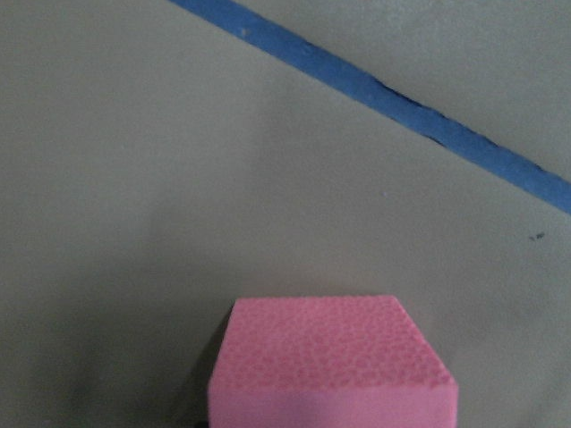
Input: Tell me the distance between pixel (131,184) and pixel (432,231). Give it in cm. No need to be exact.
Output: about 11 centimetres
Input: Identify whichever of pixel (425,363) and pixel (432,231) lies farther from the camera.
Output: pixel (432,231)
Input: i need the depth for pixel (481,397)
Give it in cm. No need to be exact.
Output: about 17 centimetres
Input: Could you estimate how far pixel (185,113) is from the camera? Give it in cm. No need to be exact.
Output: about 15 centimetres
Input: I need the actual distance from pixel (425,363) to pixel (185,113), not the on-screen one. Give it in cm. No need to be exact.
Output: about 11 centimetres
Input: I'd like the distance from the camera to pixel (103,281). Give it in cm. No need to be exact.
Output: about 16 centimetres
